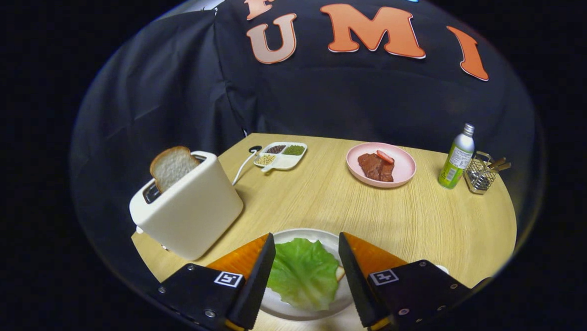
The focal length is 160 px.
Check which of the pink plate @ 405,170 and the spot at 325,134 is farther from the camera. spot at 325,134
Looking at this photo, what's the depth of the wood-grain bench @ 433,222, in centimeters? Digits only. 23.0
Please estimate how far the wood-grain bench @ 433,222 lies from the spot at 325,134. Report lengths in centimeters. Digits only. 61.0
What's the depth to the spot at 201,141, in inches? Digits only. 34.6
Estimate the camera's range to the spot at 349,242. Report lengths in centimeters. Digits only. 11.4
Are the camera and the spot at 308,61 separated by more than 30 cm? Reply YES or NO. YES
